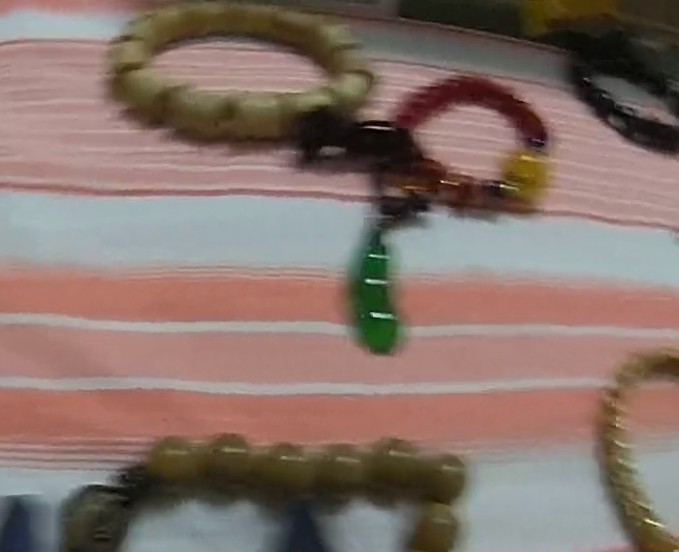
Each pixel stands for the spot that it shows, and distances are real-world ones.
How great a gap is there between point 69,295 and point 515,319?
116 millimetres

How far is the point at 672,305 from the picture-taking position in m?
0.20

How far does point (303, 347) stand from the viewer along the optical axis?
0.15 m

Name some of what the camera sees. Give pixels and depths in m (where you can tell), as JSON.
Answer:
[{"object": "green pendant", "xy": [378, 289], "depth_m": 0.167}, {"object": "red bracelet", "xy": [468, 89]}, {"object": "pale wooden bracelet", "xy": [237, 79]}, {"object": "brown bead bracelet", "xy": [268, 473]}, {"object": "gold bracelet", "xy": [626, 483]}]

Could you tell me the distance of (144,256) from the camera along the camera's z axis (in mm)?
158

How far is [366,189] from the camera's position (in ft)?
0.63

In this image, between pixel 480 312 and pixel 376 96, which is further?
pixel 376 96

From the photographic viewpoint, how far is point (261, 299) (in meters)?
0.16

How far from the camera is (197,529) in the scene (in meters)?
0.12

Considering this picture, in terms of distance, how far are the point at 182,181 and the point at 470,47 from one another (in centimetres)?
16.1

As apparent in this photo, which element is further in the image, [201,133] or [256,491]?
[201,133]

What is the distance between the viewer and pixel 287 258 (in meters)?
0.17

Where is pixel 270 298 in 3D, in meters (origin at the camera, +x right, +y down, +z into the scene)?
(-0.017, 0.005, 0.159)

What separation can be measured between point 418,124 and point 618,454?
126mm

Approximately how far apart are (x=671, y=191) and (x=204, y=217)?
7.48 inches

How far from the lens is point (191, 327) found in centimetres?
14.8

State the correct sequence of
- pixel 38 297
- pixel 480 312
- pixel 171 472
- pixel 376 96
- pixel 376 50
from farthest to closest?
pixel 376 50 > pixel 376 96 > pixel 480 312 > pixel 38 297 > pixel 171 472

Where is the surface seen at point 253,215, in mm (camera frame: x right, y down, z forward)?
(-23, -17, 176)
